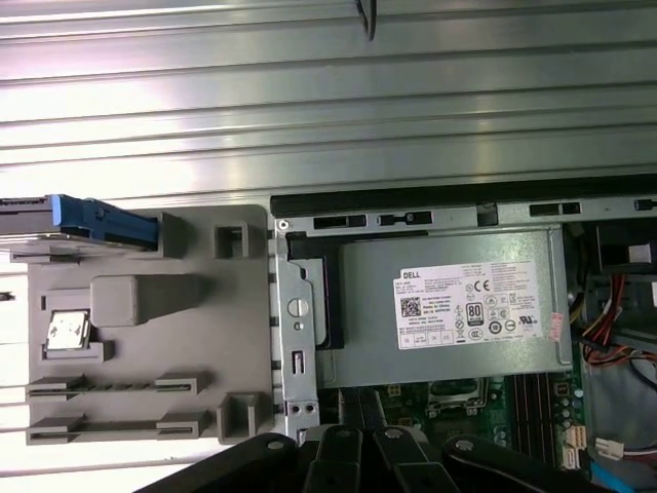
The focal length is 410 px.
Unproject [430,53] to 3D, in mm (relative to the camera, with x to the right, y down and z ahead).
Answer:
(97, -189, 384)

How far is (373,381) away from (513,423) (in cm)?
21.0

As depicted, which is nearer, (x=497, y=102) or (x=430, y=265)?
(x=430, y=265)

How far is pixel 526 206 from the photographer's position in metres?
0.209

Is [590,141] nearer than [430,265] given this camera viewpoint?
No

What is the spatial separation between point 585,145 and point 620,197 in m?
0.211

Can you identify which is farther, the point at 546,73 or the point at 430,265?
the point at 546,73

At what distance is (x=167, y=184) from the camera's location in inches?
14.84

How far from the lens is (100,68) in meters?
0.380

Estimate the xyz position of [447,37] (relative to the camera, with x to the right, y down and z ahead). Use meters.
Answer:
(0.113, -0.205, 0.385)

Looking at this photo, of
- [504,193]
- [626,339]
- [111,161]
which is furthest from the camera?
[111,161]

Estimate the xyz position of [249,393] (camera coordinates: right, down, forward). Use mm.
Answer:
(-70, 127, 362)

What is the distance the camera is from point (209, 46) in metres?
0.382

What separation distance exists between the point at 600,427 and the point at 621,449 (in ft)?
0.074

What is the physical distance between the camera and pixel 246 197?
37.7 cm

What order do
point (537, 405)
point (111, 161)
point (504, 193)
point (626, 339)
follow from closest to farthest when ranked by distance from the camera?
point (504, 193)
point (626, 339)
point (537, 405)
point (111, 161)

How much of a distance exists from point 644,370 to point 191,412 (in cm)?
41.6

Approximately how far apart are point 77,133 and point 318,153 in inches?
8.98

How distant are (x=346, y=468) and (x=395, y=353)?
12.7cm

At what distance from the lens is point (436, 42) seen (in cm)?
38.5

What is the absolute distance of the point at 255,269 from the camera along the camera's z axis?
1.211 feet

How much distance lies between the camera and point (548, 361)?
21.5 centimetres

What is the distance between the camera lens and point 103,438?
356mm
